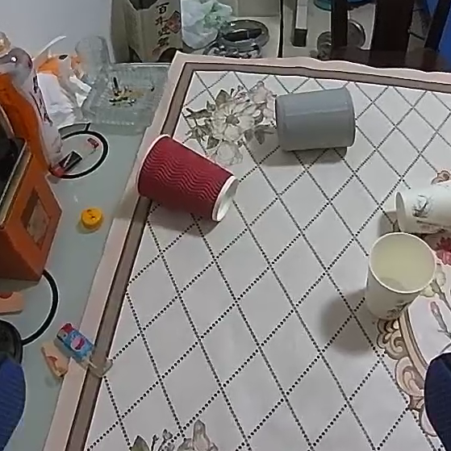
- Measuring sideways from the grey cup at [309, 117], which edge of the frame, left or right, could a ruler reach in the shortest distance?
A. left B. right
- B
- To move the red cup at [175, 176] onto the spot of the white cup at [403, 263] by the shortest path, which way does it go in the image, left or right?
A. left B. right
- B
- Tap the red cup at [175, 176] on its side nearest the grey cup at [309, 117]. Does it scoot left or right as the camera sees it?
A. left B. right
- A
